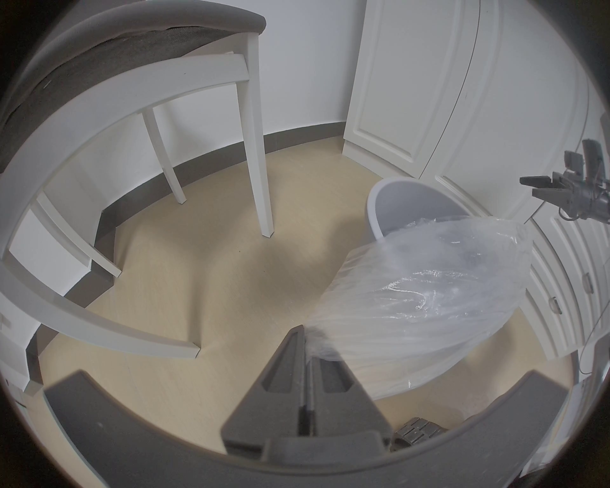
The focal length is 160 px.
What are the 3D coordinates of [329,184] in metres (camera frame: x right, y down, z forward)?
(0.097, -0.230, 0.607)

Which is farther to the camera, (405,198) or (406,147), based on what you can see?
(406,147)

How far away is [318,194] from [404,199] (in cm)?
35.0

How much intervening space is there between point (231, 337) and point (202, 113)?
0.69 meters

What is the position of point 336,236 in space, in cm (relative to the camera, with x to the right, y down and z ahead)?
(9.1, -2.1, 46.1)

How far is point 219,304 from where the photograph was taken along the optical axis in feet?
1.07

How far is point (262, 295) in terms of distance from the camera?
1.149ft

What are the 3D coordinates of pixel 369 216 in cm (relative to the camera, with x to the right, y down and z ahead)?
(6.9, -2.8, 16.5)

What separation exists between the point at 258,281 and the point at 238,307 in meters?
0.07

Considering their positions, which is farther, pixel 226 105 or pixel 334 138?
pixel 334 138

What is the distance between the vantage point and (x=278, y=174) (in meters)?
0.62

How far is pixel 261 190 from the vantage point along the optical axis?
0.32m

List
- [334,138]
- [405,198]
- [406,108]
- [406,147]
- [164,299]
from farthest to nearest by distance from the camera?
1. [334,138]
2. [406,147]
3. [406,108]
4. [164,299]
5. [405,198]

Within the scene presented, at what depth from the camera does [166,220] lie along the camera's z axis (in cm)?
45.1

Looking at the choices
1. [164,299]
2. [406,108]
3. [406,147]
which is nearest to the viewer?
[164,299]

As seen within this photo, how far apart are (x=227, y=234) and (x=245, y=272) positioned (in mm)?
135

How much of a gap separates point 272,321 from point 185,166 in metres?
0.64

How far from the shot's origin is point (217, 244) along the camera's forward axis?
0.42 m

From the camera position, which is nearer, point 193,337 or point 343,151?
point 193,337

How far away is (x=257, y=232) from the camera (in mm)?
449

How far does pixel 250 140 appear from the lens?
9.23 inches

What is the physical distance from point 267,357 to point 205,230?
0.38m

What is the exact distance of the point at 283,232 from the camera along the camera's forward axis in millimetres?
456
